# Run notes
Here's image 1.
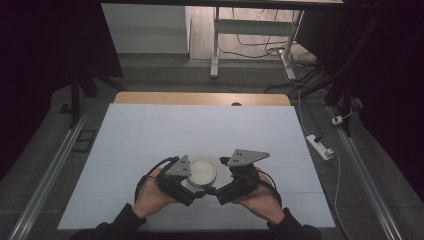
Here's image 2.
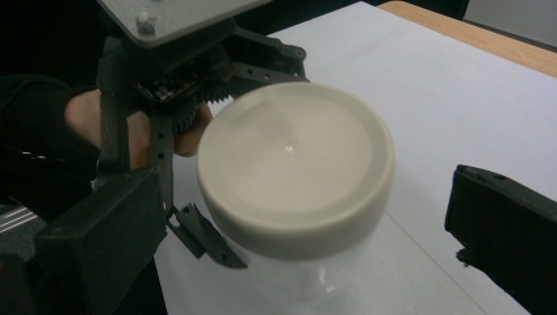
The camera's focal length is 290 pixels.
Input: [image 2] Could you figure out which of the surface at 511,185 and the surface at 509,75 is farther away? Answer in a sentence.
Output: Between the surface at 511,185 and the surface at 509,75, the one lying at greater depth is the surface at 509,75.
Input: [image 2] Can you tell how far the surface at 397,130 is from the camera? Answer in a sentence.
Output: Along the camera's viewing axis, the surface at 397,130 is 327 mm out.
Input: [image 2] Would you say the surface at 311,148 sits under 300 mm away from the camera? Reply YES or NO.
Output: YES
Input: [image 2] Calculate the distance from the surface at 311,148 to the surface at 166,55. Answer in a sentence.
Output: The 3D distance between the surface at 311,148 and the surface at 166,55 comes to 66 mm.
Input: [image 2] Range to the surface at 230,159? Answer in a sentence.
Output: The surface at 230,159 appears at a camera distance of 113 mm.
